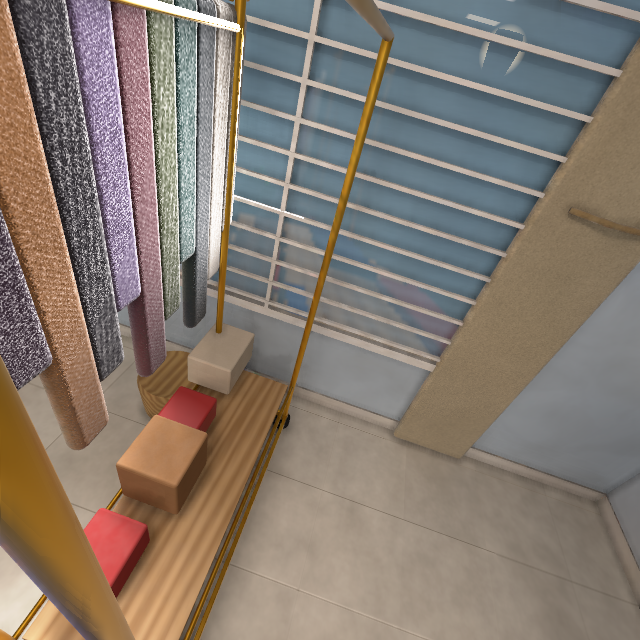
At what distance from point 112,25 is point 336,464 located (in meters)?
1.962

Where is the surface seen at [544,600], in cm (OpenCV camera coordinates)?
(108.3, 135.3, 166.3)

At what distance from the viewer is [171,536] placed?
1.204 m

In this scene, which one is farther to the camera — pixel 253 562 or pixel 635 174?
pixel 253 562

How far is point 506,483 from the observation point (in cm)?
212.5

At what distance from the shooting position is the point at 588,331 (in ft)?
5.149

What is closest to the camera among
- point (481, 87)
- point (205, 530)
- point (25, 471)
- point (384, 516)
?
point (25, 471)

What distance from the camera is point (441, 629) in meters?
1.482

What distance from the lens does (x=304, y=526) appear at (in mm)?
1672

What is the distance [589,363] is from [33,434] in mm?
2078

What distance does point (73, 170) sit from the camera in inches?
25.54

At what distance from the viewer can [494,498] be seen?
2026 millimetres

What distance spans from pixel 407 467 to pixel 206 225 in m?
1.733

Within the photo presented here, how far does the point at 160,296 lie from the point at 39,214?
50.3 cm

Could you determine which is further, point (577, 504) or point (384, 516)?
point (577, 504)

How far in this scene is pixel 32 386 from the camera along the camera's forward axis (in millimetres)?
1905

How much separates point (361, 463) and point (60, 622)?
4.643ft

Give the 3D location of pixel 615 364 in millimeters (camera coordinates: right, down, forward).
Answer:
(1397, 210, 1630)

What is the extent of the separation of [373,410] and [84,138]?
1962mm

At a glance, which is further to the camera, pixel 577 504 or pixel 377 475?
pixel 577 504

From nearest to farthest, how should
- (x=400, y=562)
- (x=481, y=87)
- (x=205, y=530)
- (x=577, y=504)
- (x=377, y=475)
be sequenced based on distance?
1. (x=481, y=87)
2. (x=205, y=530)
3. (x=400, y=562)
4. (x=377, y=475)
5. (x=577, y=504)

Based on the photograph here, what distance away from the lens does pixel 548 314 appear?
1495 mm

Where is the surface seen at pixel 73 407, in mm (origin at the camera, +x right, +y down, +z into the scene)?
(-624, 222, 874)
